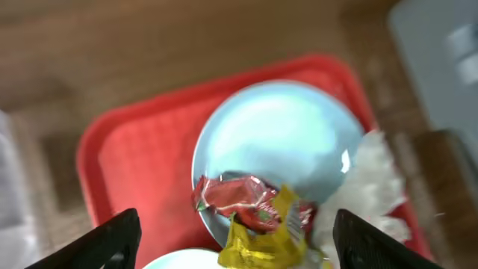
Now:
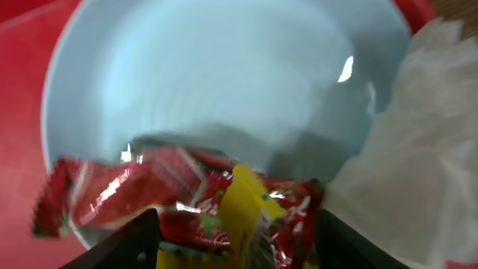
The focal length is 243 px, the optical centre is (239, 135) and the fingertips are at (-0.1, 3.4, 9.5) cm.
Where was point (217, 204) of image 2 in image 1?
[269, 205]
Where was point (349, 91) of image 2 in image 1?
[332, 160]
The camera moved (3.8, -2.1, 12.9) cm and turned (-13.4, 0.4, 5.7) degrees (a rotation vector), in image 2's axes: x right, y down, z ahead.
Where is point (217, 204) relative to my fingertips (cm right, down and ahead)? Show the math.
Match in image 1: (269, 205)
Lens distortion: small
Corrected for the turn = (269, 205) rotated by (13.4, -0.4, -5.7) degrees = (270, 143)
Parallax in y = 143 - 204 = -61 px
Pixels from centre = 143 - 135 = 8 px
Depth = (focal length · move down - pixels from centre · move ahead) / parallax = (243 · (-2.1) - 8 · 12.9) / (-61) = (-510.3 - 103.2) / (-61) = -613.5 / (-61) = 10.1 cm
Right of the camera = (x - centre x) · depth / focal length = (217 - 239) · 10.1 / 243 = -0.9 cm
Down from the camera = (y - centre y) · depth / focal length = (204 - 135) · 10.1 / 243 = 2.9 cm
From the fingertips = (right, down, depth) - fingertips = (-0.9, 2.9, 10.1) - (-0.1, 3.4, 9.5) = (-0.8, -0.5, 0.6) cm
Is that point where the fingertips would close? maybe
